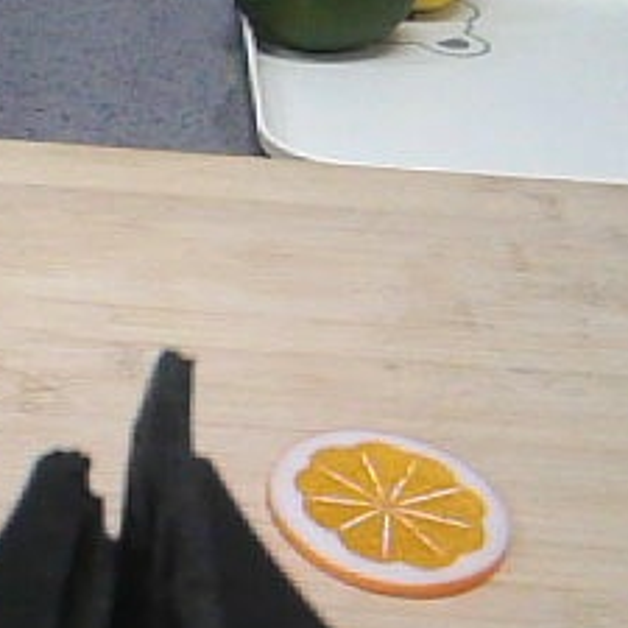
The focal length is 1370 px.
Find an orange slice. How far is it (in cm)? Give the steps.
Position in the image: (380, 512)
Edges: (271, 475), (504, 552)
Size in the image = √((504 − 271)² + (552 − 475)²) = 245 px
Physical size ≈ 5.8 cm
Distance from the camera = focal length × physical size ÷ size in the image = 1370 × 5.8 ÷ 245 = 32.4 cm
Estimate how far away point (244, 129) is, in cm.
56.9
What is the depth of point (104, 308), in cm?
41.0
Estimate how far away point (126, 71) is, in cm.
61.8
